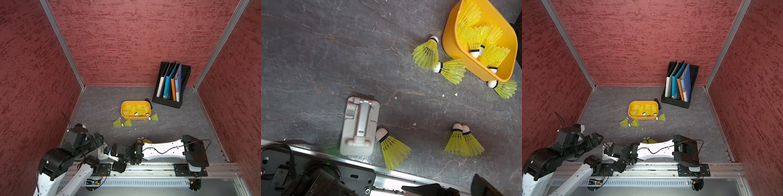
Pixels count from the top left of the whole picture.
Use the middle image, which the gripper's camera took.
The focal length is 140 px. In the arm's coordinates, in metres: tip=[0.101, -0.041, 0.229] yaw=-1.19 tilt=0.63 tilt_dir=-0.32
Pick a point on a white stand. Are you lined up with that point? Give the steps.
White stand: at (359, 125)
Where the gripper would land if lowered straight down: (363, 134)
Gap right in the picture ≈ -0.007 m
Gap up in the picture ≈ 0.016 m
Picture right, in the arm's axes = (cos(yaw), sin(yaw)) = (cos(-1.19), sin(-1.19)) = (0.372, -0.928)
Picture up, in the arm's axes = (-sin(yaw), cos(yaw)) = (0.928, 0.372)
Move = gap right × picture right + gap up × picture up = -0.007 × (0.372, -0.928) + 0.016 × (0.928, 0.372) = (0.012, 0.012) m
New position = tip + move = (0.101, -0.041) + (0.012, 0.012) = (0.113, -0.029) m
Length of the move = √(0.012² + 0.012²) = 0.017 m
Lined up (within 0.02 m)? 0.017 < 0.02, so yes
